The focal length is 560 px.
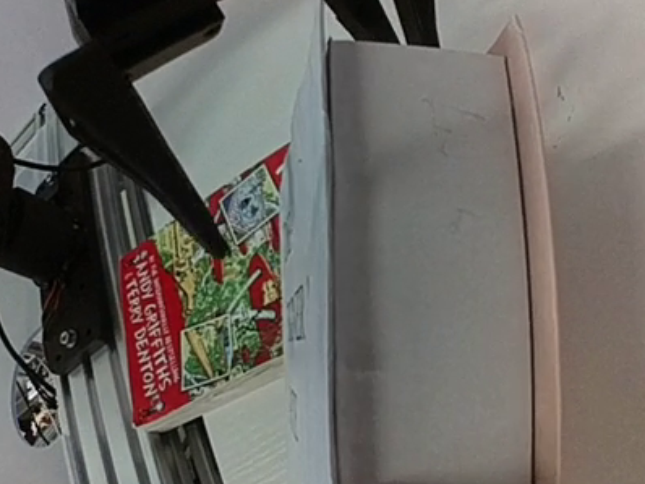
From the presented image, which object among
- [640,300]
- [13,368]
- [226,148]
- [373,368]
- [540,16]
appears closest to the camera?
[373,368]

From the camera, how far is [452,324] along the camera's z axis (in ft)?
0.34

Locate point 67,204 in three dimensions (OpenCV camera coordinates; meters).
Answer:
(-0.215, -0.032, 0.435)

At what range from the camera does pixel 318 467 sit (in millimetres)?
106

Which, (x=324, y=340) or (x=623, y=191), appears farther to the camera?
(x=623, y=191)

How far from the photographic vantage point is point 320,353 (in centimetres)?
10.6

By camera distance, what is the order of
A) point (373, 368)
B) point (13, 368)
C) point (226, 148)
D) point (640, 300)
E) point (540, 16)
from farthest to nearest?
point (13, 368)
point (226, 148)
point (540, 16)
point (640, 300)
point (373, 368)

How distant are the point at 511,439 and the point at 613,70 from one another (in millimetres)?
240

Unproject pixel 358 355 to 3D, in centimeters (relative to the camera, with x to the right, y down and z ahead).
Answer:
(0.7, 2.0, 9.9)

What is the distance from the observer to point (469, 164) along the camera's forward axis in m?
0.11

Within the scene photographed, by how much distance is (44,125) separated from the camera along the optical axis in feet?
1.74

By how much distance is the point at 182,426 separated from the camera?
0.33 meters

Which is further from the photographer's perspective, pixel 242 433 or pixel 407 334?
pixel 242 433

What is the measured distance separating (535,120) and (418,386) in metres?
0.06

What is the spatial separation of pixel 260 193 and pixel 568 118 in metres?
0.18

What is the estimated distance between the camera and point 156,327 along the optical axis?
1.108 feet

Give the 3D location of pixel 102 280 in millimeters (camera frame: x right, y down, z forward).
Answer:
(-163, 28, 391)

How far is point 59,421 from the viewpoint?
37.3 centimetres

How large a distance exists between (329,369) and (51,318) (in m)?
0.37

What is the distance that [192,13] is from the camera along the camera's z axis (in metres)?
0.18

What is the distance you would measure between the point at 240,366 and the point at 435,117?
0.691ft

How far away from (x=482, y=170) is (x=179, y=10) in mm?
125

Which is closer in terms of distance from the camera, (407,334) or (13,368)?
(407,334)
